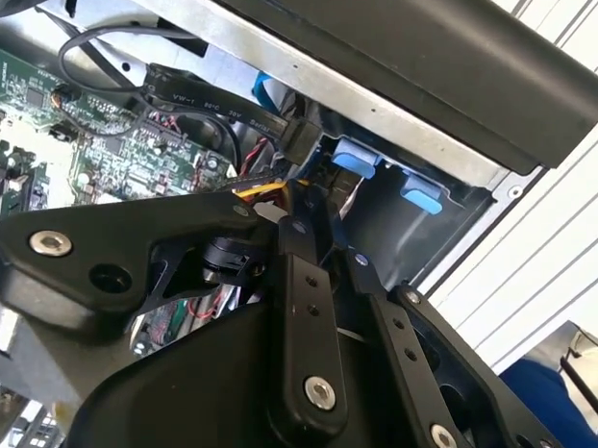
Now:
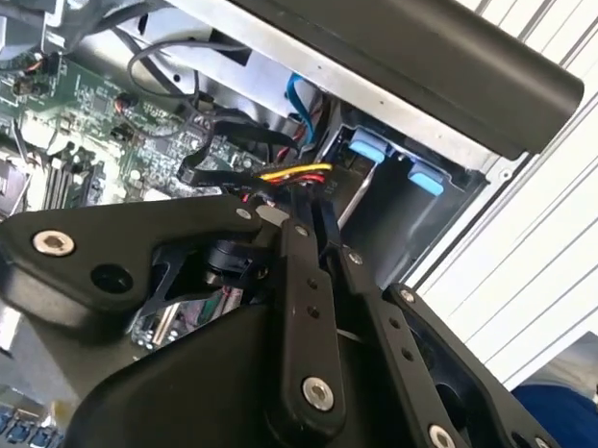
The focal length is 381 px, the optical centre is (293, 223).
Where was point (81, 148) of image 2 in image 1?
[16, 149]
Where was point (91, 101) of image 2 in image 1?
[24, 94]
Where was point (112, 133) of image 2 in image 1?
[52, 131]
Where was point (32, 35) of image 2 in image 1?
out of view
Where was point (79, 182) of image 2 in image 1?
[16, 188]
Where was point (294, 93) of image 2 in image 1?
[263, 90]
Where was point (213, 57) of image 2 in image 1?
[164, 45]
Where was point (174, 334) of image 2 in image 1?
[140, 346]
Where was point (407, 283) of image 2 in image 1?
hidden
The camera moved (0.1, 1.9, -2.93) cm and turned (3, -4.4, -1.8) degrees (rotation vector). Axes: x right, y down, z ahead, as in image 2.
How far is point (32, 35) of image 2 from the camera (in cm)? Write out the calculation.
Match in image 1: out of view, so can't triangulate
Depth by eye: about 23.5 cm
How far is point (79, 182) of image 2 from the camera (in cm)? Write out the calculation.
Match in image 1: (16, 188)
Lens distortion: small
Without the rotation = (16, 188) rotated by (-3, 4.4, 1.8) degrees = (60, 202)
Parallax in y = 202 - 182 = 20 px
Pixels from centre = 202 - 223 = -21 px
Depth = (focal length * move down - pixels from centre * move ahead) / parallax = (381 * 1.9 - (-21) * (-2.93)) / 20 = (723.9 - 61.53) / 20 = 662.37 / 20 = 33.1 cm
